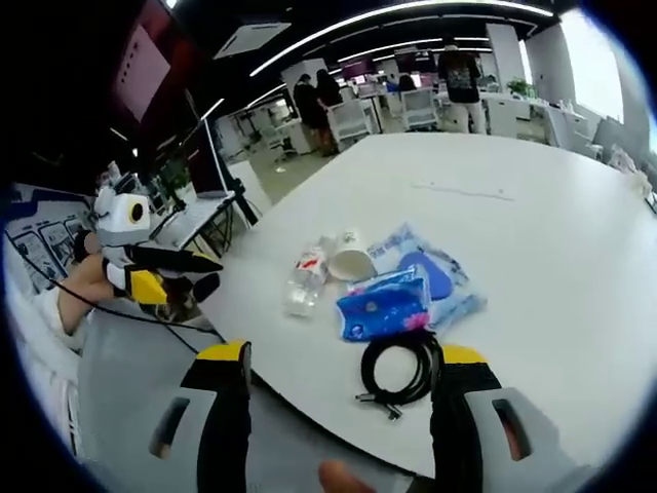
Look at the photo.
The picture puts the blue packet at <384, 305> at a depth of 0.309 metres.
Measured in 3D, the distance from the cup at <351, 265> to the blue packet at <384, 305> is 0.099 metres.
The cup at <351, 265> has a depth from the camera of 0.378 metres.
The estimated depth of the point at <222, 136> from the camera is 4.627 metres.
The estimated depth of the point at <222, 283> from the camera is 0.516 metres.
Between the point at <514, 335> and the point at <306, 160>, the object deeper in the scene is the point at <306, 160>.
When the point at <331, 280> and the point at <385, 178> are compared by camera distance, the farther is the point at <385, 178>.
